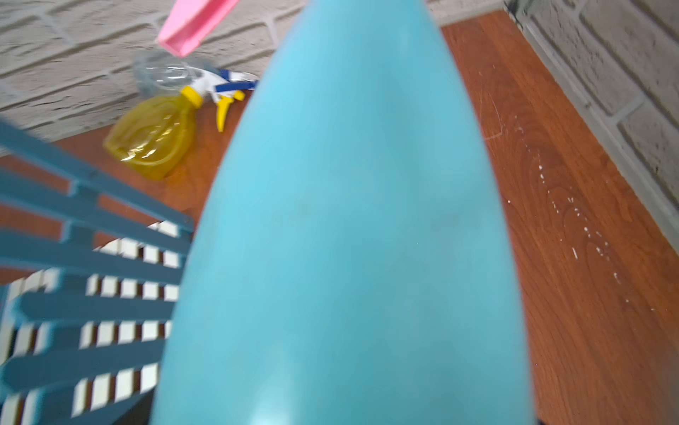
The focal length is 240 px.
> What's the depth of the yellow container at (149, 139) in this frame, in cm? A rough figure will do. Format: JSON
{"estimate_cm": 35}
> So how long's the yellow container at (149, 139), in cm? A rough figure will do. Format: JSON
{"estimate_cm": 13}
